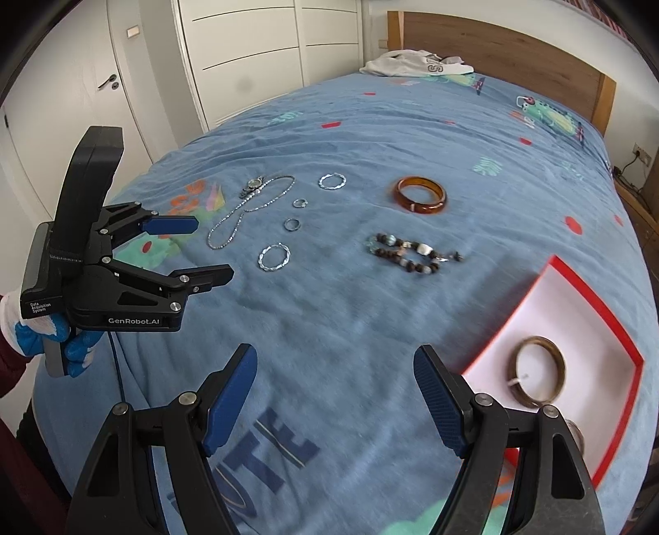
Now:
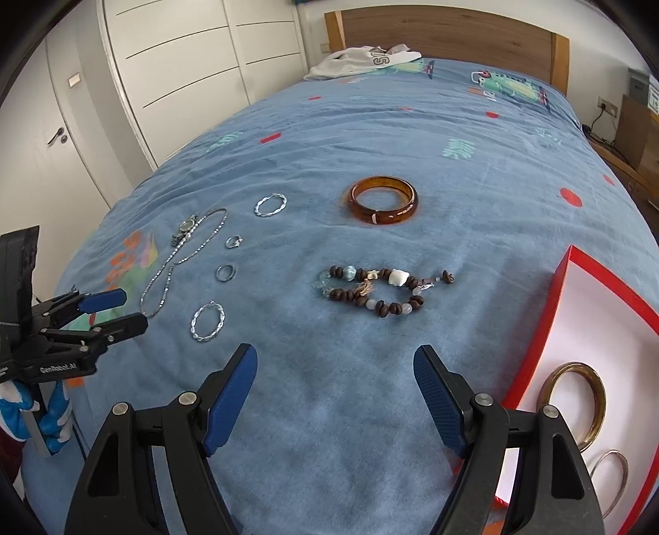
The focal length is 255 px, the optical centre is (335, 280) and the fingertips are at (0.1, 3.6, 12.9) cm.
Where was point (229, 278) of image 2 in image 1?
[295, 229]
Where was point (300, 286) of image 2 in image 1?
[353, 242]
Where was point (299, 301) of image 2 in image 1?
[351, 252]
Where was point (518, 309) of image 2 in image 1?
[505, 290]
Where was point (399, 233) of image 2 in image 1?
[428, 221]
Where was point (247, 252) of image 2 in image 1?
[311, 212]
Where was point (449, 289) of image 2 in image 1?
[458, 264]
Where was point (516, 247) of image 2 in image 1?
[513, 249]
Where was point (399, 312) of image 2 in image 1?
[422, 271]
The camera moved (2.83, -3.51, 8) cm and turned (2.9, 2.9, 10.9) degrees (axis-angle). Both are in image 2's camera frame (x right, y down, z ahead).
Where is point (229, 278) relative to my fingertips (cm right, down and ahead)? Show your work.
In image 1: (295, 229)
Lens distortion: too large to triangulate
Depth ≈ 23.5 cm
Right of the camera ≈ -10.4 cm
Down from the camera ≈ -0.2 cm
From the fingertips = (right, down, depth) − fingertips = (-10.4, -0.2, 23.5) − (0.1, 3.6, 12.9) = (-10.5, -3.8, 10.6) cm
Between the fingers? no
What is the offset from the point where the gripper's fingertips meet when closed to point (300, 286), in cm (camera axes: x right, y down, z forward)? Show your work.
In image 1: (353, 242)
Lens distortion: small
Without the rotation = (353, 242) rotated by (-2.9, -2.9, -10.9) degrees = (334, 254)
Parallax in x = 334 − 300 = 34 px
Pixels from centre = 334 − 335 = -1 px
Depth = (focal length × move right − pixels from centre × move ahead) ÷ parallax = (255 × 2.83 − (-1) × 8) ÷ 34 = (721.65 − (-8)) ÷ 34 = 729.65 ÷ 34 = 21.5 cm
Right of the camera = (x − centre x) × depth ÷ focal length = (300 − 335) × 21.5 ÷ 255 = -3.0 cm
Down from the camera = (y − centre y) × depth ÷ focal length = (286 − 280) × 21.5 ÷ 255 = 0.5 cm
From the fingertips = (right, down, depth) − fingertips = (-3.0, 0.5, 21.5) − (0.1, 3.6, 12.9) = (-3.1, -3.1, 8.6) cm
Between the fingers? no
